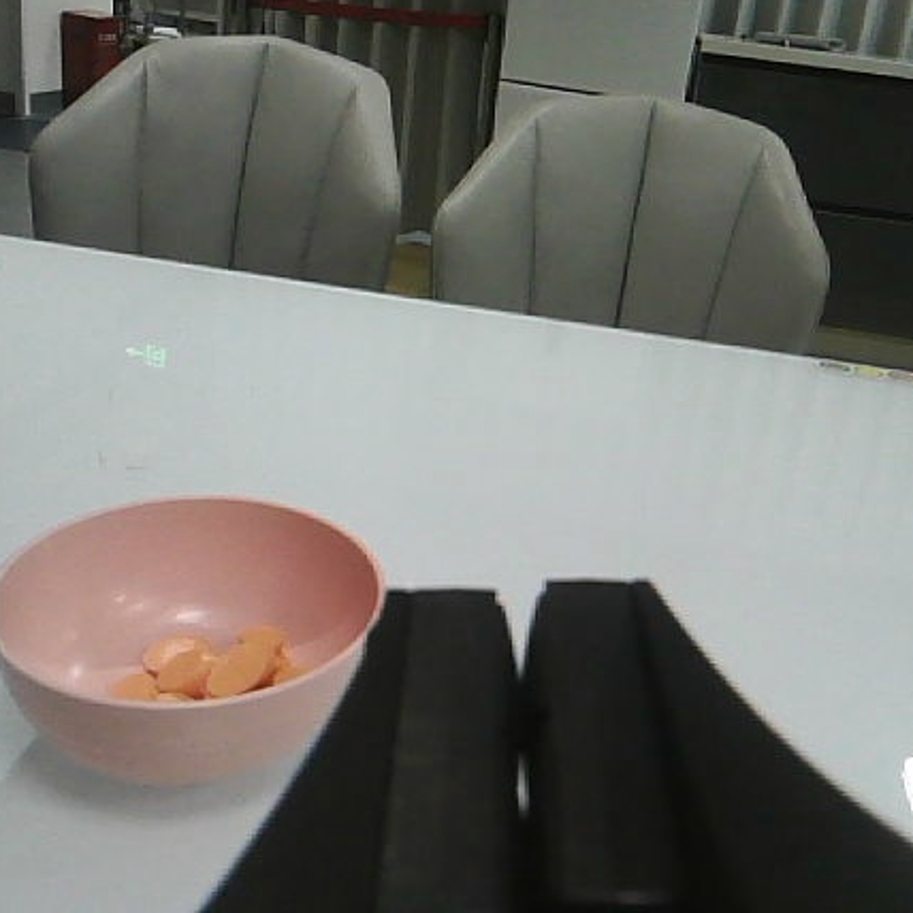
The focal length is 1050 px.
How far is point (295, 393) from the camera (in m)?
0.70
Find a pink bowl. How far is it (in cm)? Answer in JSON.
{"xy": [120, 581], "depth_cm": 41.0}
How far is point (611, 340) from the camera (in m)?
0.88
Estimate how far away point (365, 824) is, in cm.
7.7
